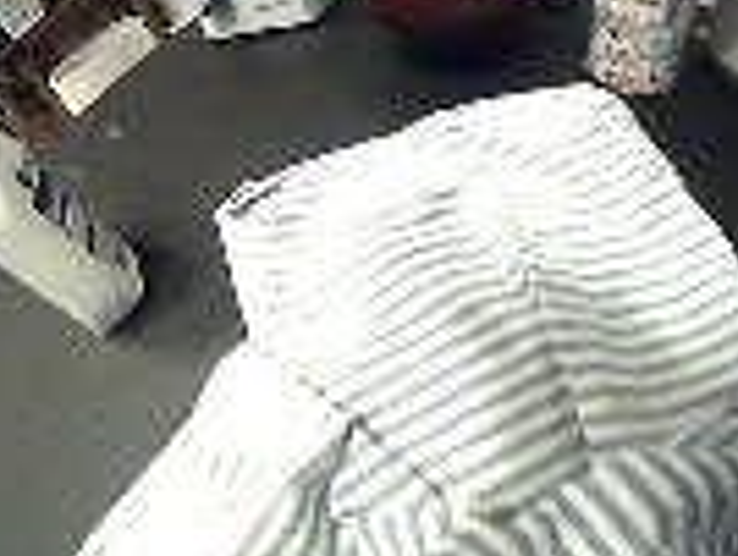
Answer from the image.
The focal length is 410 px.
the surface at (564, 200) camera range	9in.
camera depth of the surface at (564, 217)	9in.
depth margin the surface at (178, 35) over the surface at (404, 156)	10in.
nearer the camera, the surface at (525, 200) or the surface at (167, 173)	The surface at (525, 200).
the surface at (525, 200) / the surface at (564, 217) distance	1in.
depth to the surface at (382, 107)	13in.
